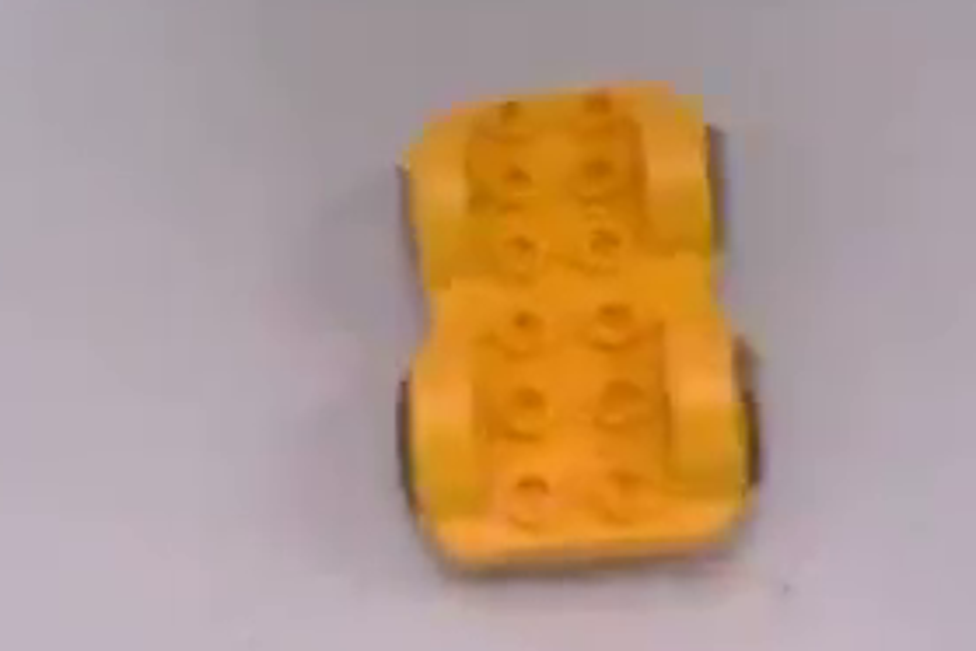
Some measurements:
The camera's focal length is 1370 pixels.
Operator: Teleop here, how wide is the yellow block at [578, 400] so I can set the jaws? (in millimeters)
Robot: About 51 millimeters
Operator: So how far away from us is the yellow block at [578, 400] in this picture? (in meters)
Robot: About 0.235 meters
